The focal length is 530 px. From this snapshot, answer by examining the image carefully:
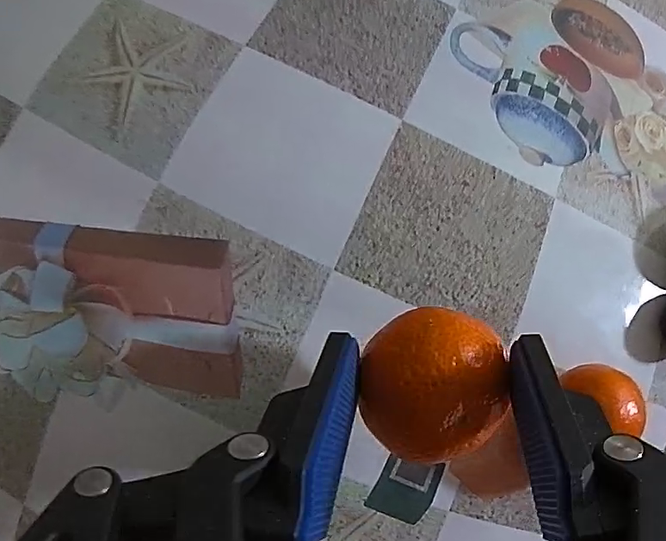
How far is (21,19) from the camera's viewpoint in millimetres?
176

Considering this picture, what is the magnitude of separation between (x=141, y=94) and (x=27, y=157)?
0.05 metres

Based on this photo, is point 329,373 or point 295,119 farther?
point 295,119

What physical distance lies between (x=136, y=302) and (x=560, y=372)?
0.15 m

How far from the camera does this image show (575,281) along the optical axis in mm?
186

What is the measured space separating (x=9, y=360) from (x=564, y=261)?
8.07 inches

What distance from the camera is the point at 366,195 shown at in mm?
182

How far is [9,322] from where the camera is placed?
0.520 ft

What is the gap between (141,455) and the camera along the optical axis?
15.8 cm

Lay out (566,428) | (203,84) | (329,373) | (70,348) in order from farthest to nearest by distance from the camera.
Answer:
(203,84), (70,348), (329,373), (566,428)

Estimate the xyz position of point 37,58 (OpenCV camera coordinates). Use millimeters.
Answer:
(-122, -78, 175)

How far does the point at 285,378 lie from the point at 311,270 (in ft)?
0.12

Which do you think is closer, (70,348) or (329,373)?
(329,373)

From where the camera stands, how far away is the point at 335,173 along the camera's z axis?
18.2cm

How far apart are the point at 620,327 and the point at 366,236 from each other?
10.6 centimetres

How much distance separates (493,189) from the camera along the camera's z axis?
18.8cm

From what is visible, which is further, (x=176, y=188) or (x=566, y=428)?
(x=176, y=188)

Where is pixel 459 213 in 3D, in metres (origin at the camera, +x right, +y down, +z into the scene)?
(0.045, -0.020, 0.185)

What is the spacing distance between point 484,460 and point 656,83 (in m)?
0.19

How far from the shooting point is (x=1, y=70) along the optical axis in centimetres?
17.2

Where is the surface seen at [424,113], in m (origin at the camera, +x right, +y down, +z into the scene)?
(0.034, -0.059, 0.190)

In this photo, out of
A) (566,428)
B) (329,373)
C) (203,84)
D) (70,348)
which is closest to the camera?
(566,428)

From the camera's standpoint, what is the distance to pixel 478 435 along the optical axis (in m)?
0.12
